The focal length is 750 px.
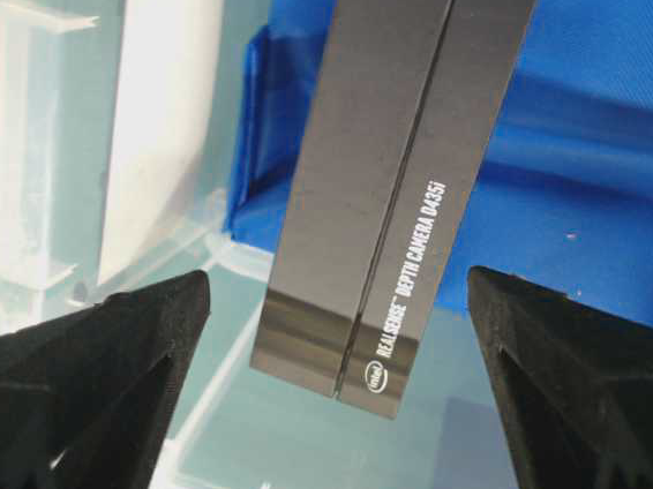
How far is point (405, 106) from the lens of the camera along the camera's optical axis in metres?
0.210

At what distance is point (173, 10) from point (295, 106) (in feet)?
0.277

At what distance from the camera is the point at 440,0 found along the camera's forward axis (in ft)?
0.651

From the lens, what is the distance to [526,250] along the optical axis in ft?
1.008

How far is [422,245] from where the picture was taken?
223 mm

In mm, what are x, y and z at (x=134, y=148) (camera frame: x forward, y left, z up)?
(234, 60, 30)

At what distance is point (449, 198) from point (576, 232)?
10.7 cm

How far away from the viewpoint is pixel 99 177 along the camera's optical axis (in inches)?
8.74

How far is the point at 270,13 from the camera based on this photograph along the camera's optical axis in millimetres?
290

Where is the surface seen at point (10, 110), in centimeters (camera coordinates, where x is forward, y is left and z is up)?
(19.6, 8.2, 3.5)

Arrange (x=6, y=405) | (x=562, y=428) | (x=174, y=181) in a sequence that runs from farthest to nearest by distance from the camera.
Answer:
(x=174, y=181)
(x=562, y=428)
(x=6, y=405)

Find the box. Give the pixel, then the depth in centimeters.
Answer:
(397, 177), 21.8 centimeters

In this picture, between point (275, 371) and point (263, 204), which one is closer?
point (275, 371)

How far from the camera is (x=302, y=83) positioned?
0.298 m

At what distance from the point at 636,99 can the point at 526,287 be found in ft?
0.578

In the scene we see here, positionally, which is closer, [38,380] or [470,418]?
[38,380]

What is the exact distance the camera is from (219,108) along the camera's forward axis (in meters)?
0.280

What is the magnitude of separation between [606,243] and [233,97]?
158 mm
